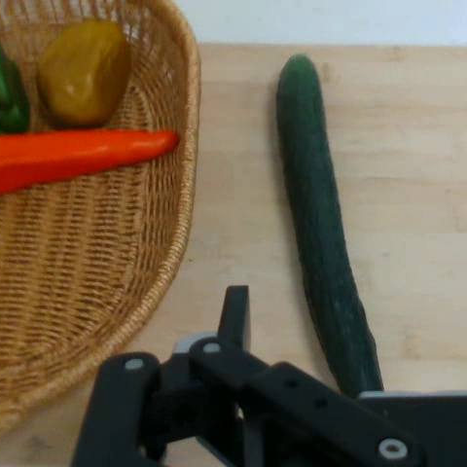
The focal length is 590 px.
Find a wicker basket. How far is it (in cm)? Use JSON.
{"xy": [76, 321], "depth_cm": 39.7}
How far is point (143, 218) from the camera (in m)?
0.43
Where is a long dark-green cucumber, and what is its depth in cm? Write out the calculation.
Position in the image: (322, 234)
Opposite edges: (295, 232), (341, 222)
Size in pixels = sqrt((341 - 295)^2 + (232 - 222)^2) = 47 px
Physical size ≈ 3.4 cm
Distance = focal length * physical size / size in pixels = 590 * 3.4 / 47 = 42.7 cm
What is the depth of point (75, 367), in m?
0.32
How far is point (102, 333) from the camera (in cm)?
39.0
